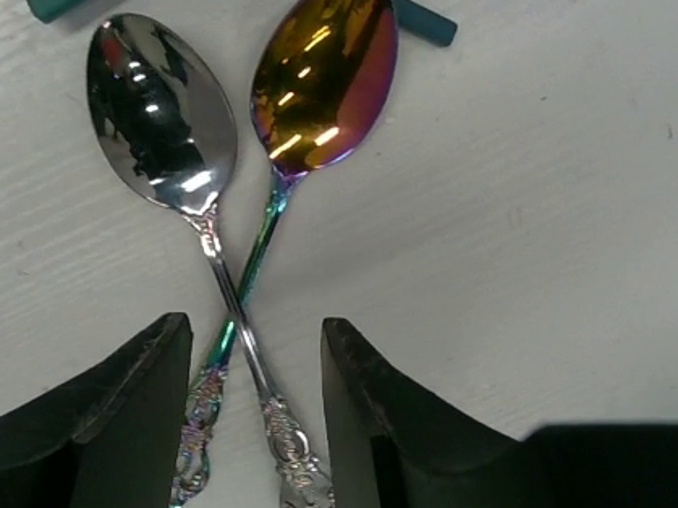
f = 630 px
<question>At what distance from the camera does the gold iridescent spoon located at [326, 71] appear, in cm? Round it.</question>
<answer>16</answer>
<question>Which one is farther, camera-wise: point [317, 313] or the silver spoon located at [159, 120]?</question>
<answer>point [317, 313]</answer>
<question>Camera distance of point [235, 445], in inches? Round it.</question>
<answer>8</answer>
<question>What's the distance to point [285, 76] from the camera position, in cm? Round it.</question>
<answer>16</answer>
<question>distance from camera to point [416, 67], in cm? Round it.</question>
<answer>18</answer>
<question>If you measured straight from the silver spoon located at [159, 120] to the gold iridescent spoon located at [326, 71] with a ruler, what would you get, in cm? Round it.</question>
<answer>4</answer>
